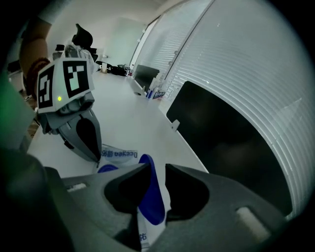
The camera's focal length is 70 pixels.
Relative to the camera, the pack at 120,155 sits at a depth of 0.16 m.
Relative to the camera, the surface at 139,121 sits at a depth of 0.32 m.
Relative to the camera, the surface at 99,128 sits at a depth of 0.14 m.
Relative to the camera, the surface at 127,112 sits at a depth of 0.33 m.
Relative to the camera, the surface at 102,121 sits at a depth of 0.23 m.
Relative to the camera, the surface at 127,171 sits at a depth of 0.07 m.
